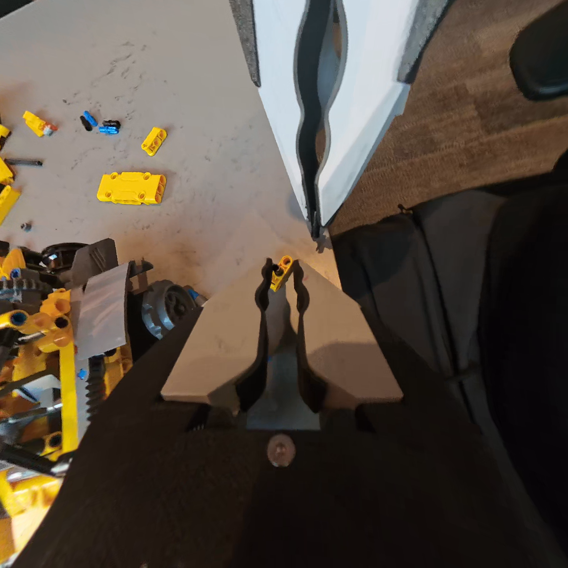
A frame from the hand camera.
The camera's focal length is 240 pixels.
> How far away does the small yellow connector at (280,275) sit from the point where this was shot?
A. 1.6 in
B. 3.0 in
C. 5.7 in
C
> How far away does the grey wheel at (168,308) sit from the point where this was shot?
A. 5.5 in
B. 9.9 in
A
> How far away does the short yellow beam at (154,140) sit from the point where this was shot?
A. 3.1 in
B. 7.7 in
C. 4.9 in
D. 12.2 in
B
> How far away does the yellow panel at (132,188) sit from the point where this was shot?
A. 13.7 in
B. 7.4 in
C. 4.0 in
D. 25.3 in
B
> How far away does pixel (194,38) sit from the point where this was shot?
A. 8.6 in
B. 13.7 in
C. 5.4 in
A
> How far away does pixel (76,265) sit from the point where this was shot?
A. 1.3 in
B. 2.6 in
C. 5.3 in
C
